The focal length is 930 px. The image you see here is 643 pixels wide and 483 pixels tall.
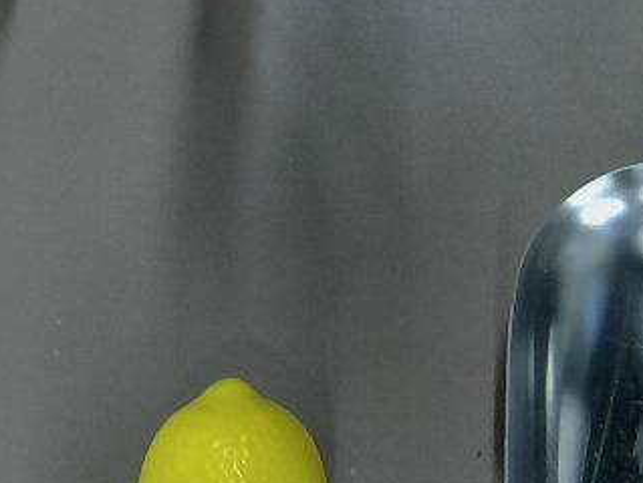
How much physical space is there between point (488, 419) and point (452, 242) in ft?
0.218

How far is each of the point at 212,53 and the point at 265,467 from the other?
0.170 meters

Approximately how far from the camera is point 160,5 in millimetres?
376

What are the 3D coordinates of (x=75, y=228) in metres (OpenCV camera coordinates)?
(-0.097, -0.005, 0.363)

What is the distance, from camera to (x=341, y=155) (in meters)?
0.364

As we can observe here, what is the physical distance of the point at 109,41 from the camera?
14.74 inches

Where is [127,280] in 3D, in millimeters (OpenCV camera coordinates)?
(-75, 15, 359)

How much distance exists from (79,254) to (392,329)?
0.409ft

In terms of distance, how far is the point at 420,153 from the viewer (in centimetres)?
36.3

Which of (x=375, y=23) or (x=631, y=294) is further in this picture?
(x=375, y=23)

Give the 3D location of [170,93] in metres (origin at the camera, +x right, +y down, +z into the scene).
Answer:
(-0.061, -0.060, 0.370)

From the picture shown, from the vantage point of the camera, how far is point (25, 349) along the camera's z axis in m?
0.356

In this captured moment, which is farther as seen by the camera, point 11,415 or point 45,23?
point 45,23

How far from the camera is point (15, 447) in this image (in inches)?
13.78

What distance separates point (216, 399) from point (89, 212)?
103 mm

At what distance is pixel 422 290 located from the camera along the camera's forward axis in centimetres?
35.5

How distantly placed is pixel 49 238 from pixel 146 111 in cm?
6.4

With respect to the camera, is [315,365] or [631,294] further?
[315,365]

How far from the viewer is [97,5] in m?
0.377

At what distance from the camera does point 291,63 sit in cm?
37.1

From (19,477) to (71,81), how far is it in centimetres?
15.8

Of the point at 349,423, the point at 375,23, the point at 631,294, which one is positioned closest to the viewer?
the point at 631,294

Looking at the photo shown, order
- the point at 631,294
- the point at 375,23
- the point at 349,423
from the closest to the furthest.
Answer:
the point at 631,294 < the point at 349,423 < the point at 375,23
